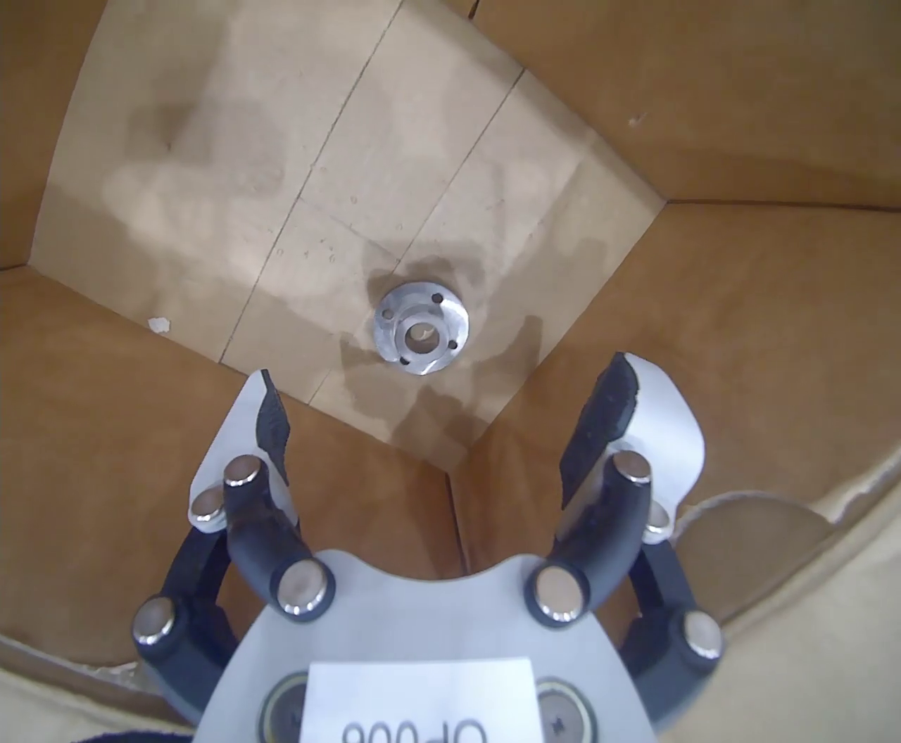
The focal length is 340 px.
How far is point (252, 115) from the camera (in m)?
0.153
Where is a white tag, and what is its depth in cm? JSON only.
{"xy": [467, 700], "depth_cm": 4.4}
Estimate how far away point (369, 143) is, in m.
0.161
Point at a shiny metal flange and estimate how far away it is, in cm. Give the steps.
Location: (420, 328)
Endpoints: (374, 328), (468, 328)
Apparent size = 468 - 374 = 94 px
Physical size ≈ 5.4 cm
Depth = focal length · physical size / apparent size = 340 · 5.4 / 94 = 19.5 cm
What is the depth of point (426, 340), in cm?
19.7
